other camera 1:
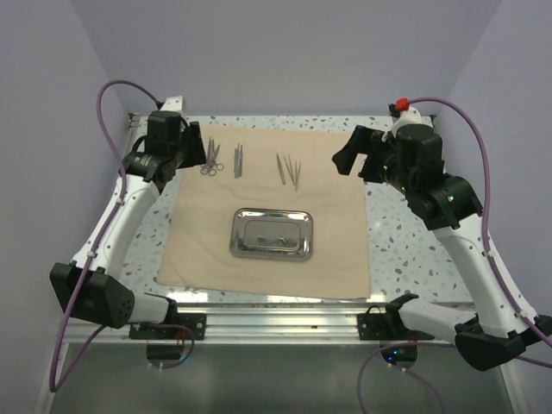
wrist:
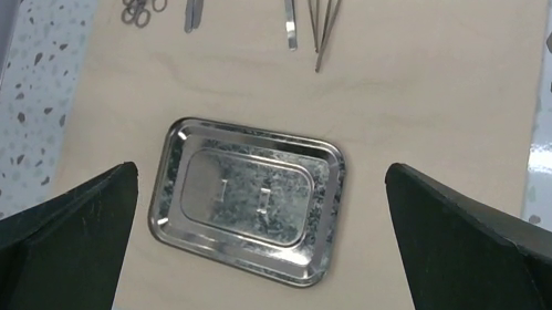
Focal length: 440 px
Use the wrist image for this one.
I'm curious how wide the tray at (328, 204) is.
164 mm
